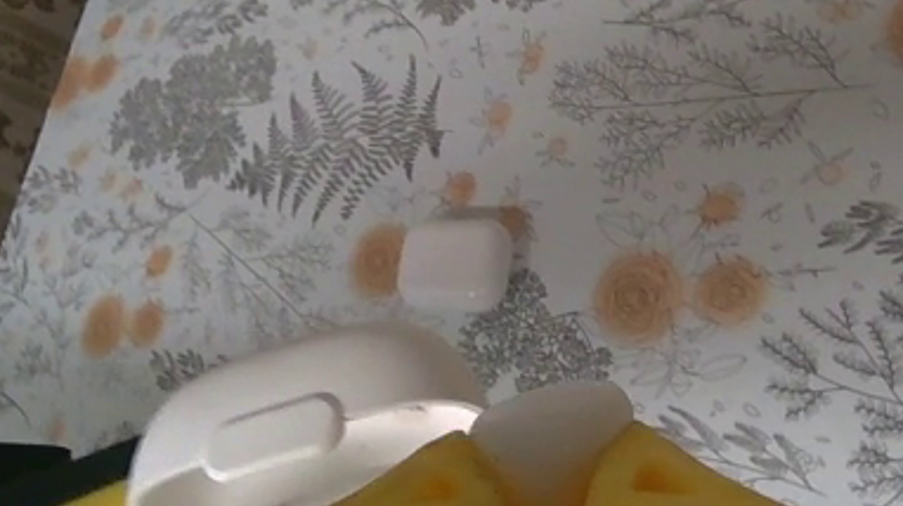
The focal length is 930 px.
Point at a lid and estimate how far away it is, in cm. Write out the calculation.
Pixel: (291, 426)
Edges: (128, 502), (455, 353)
Size in the image = sqrt((455 - 128)^2 + (502 - 353)^2) = 359 px
Actual size: about 4.3 cm
Distance = focal length * actual size / size in the image = 930 * 4.3 / 359 = 11.1 cm
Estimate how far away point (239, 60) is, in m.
0.607
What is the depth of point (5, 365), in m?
0.611
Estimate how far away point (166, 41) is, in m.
0.657
